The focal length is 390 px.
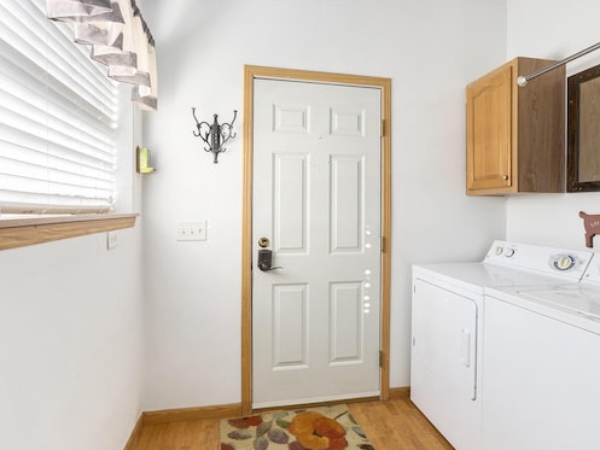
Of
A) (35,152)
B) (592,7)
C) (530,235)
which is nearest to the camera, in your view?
(35,152)

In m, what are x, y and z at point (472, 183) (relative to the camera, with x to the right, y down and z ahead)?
(1.14, -0.27, 2.50)

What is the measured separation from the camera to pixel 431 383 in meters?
2.21

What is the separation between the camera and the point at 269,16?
239cm

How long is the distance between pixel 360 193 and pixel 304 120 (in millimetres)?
581

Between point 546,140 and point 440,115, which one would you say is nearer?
point 546,140

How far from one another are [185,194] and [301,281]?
877 millimetres

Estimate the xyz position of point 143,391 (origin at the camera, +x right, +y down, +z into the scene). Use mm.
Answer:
(-916, 978, 2283)

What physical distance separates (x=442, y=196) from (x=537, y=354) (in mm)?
1366

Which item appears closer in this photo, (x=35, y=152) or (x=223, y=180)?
(x=35, y=152)

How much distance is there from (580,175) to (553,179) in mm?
127

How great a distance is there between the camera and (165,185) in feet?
7.56

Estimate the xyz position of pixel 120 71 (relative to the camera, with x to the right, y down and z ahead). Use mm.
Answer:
(-702, -599, 1568)

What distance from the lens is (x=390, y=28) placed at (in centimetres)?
251

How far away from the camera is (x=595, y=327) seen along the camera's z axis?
1.17m

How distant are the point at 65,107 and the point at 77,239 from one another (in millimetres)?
470

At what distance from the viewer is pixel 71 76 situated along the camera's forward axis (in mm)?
1479

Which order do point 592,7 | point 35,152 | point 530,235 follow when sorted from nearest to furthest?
point 35,152
point 592,7
point 530,235

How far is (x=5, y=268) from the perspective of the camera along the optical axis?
0.95 m

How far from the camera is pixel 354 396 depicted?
2487mm

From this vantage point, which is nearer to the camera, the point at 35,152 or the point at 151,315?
the point at 35,152

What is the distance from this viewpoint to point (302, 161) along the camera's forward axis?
7.97ft

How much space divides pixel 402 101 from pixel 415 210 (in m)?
0.72
